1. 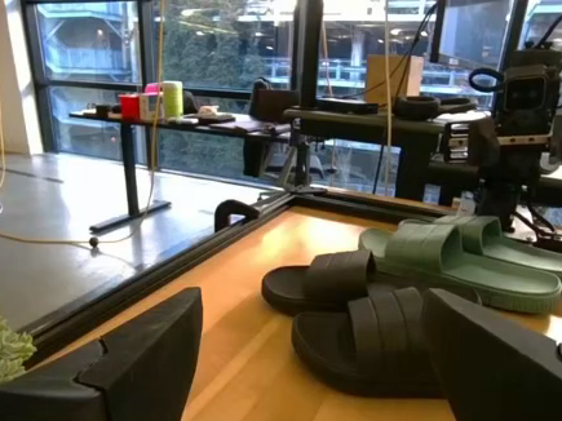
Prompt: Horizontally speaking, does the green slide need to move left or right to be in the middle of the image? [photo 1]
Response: Left.

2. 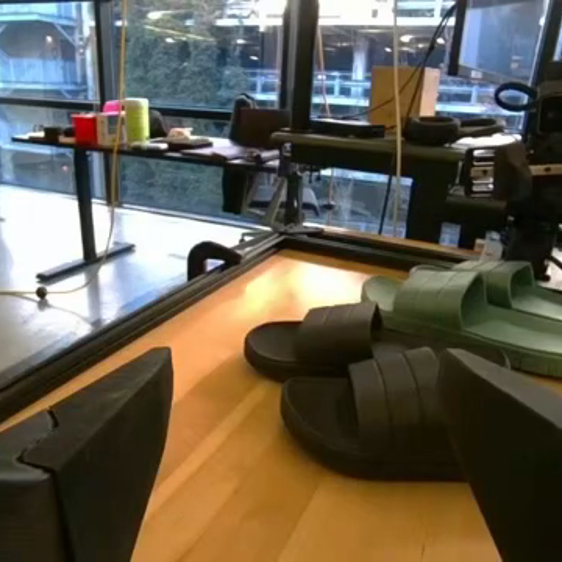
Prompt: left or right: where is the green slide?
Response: Right.

